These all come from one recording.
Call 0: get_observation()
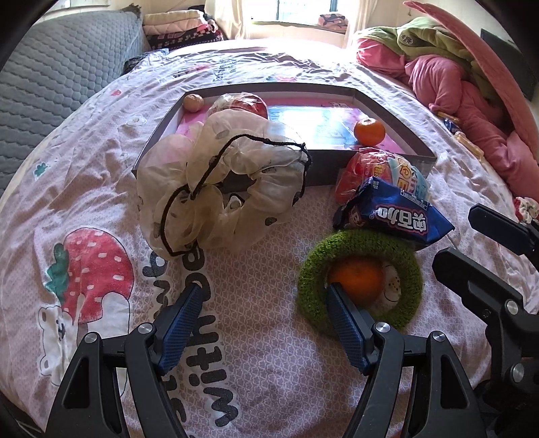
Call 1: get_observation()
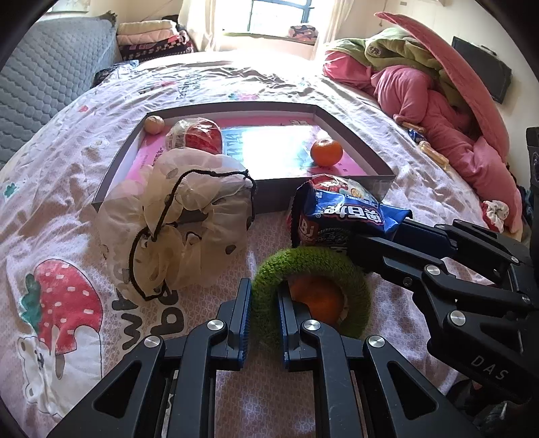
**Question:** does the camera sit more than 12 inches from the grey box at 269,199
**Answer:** Nope.

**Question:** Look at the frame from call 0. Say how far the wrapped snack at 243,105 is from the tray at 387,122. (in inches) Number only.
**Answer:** 8.2

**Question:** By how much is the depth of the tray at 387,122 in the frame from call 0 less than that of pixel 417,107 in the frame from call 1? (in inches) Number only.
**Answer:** 7.9

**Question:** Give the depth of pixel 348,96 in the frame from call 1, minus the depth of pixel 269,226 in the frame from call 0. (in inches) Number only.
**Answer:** 14.2

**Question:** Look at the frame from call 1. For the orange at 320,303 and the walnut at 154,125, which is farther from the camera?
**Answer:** walnut

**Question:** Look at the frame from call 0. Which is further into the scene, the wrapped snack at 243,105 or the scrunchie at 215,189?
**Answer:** wrapped snack

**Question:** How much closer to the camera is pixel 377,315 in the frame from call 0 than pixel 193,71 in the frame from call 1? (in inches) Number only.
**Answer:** 16.2

